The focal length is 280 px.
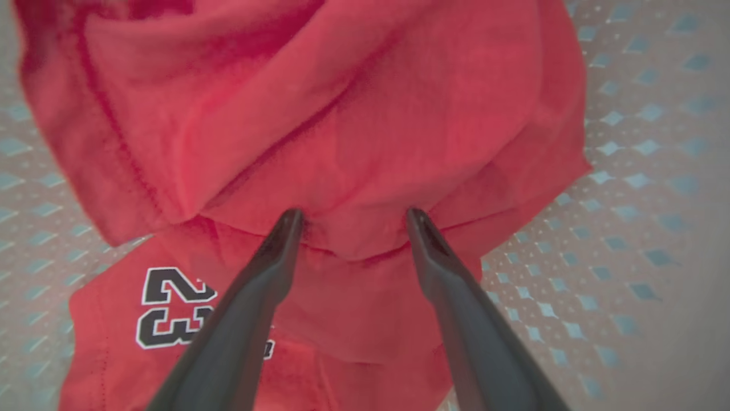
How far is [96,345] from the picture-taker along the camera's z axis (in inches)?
5.12

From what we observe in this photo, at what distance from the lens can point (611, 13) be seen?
90 mm

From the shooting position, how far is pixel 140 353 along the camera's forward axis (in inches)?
5.04

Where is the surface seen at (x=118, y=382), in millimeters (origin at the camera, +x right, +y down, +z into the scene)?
(-116, 88, 124)

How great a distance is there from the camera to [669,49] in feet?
0.262

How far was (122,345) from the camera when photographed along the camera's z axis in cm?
12.9

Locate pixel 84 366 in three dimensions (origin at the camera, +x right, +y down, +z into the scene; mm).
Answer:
(-136, 83, 126)

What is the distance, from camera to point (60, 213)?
121 millimetres

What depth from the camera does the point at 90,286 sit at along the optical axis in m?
0.136

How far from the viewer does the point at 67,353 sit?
130 mm

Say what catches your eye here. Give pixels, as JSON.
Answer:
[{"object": "clothing", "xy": [365, 115]}]
